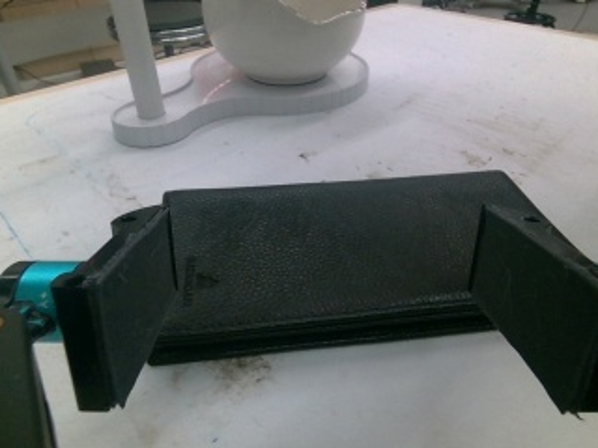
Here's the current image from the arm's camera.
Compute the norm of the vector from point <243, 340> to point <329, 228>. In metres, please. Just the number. 0.069
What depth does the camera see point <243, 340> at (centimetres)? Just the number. 15.3
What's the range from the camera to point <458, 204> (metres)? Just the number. 0.211
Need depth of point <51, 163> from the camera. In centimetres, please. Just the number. 26.6
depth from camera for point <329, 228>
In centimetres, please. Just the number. 19.4
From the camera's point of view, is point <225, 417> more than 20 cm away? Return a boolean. false
